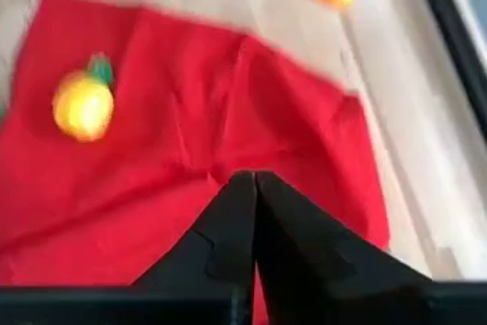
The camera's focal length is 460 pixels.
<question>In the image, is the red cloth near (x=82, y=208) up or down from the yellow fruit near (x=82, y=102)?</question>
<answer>down</answer>
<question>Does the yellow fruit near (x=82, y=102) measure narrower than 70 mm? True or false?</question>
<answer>true</answer>
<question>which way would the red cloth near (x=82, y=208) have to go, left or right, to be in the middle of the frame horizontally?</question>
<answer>right</answer>
